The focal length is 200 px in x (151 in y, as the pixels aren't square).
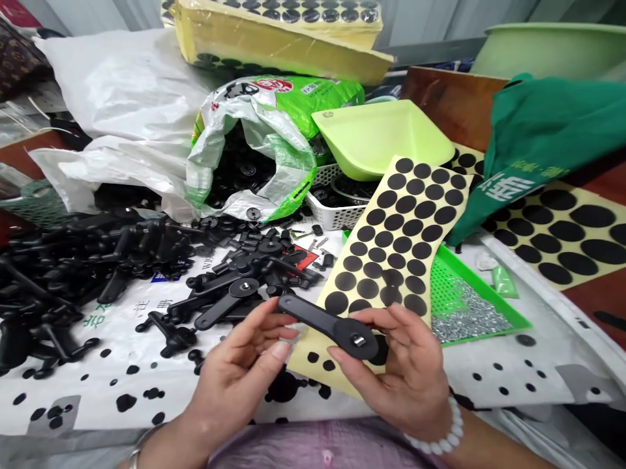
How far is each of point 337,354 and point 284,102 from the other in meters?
0.503

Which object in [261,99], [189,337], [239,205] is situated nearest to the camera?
[189,337]

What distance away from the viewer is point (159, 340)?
0.279m

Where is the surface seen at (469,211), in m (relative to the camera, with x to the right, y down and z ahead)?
(0.235, -0.046, 0.329)

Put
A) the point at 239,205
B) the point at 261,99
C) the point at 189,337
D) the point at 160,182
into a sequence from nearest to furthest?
the point at 189,337 → the point at 160,182 → the point at 261,99 → the point at 239,205

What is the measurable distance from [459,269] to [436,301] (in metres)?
0.079

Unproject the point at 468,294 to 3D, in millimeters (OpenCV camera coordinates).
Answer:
(227, 117, 322)

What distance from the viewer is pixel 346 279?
30.2cm

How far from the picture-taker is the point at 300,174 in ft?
1.191

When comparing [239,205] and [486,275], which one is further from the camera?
[239,205]

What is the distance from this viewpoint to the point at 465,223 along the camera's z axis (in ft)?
1.101

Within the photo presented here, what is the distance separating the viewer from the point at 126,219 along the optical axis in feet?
1.100

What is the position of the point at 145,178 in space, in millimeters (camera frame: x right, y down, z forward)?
(-255, -113, 284)

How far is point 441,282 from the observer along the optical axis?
0.337 m

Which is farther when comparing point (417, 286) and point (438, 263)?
point (438, 263)

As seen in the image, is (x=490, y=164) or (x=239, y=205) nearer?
(x=490, y=164)

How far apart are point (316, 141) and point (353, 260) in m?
0.336

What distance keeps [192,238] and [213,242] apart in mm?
51

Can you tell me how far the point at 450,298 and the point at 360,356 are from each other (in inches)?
8.52

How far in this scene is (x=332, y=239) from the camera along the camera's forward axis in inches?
16.54

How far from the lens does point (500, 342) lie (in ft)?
0.933

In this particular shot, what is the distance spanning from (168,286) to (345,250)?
0.327 meters

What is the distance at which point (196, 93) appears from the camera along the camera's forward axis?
398 mm
